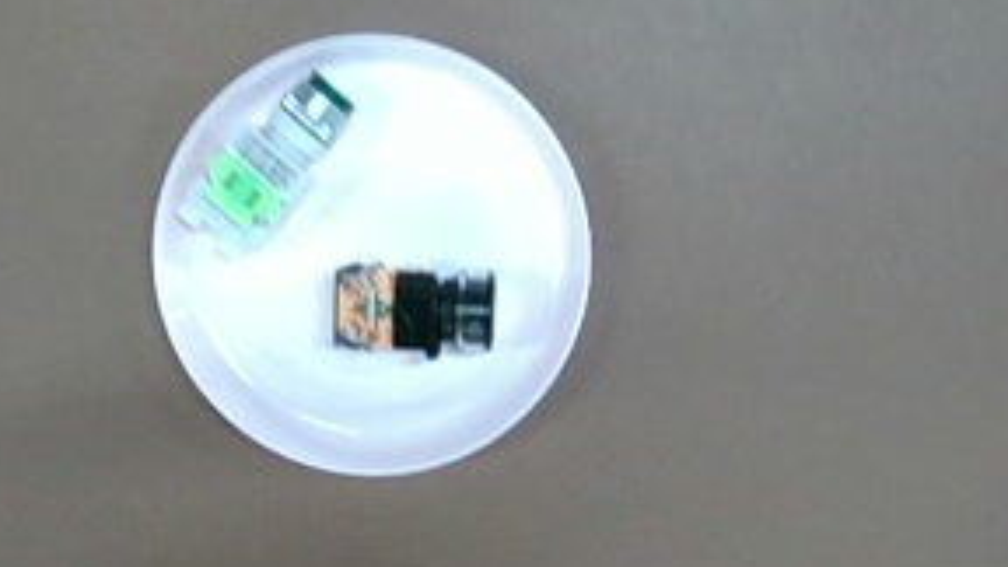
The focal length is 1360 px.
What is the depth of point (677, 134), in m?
0.58
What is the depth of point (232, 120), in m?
0.57
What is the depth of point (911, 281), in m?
0.58
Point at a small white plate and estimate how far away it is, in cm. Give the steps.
Location: (442, 180)
Opposite edges: (372, 36), (372, 474)
Size in pixels = 474 - 36 = 438 px
Actual size ~ 18.6 cm
Distance = focal length * actual size / size in pixels = 1360 * 18.6 / 438 = 57.8 cm
